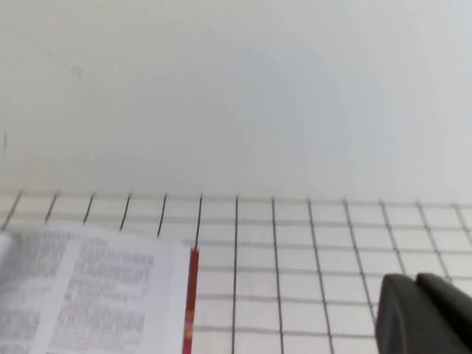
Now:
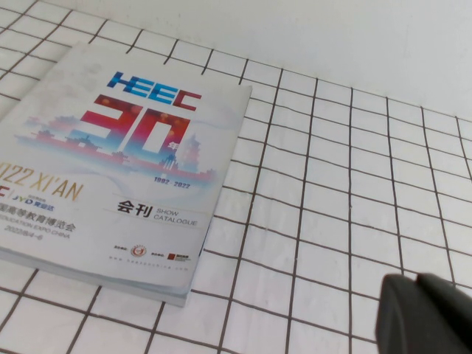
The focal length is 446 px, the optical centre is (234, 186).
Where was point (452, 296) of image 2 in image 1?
on the gripper
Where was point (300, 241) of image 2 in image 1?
out of view
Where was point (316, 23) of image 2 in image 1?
[262, 158]
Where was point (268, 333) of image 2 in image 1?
out of view
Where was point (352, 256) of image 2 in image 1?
out of view
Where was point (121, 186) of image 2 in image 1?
out of view
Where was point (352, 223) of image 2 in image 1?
out of view
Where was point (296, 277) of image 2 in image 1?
out of view
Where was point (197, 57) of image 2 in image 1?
[156, 212]
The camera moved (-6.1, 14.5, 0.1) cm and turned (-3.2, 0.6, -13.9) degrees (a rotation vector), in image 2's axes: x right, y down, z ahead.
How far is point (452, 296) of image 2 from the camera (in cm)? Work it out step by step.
Same point in image 1: it moves with the camera, so can't triangulate
Depth by eye ≈ 10.0 cm
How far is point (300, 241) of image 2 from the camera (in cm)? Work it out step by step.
Same point in image 1: out of view, so can't triangulate
Depth by eye ≈ 39.8 cm
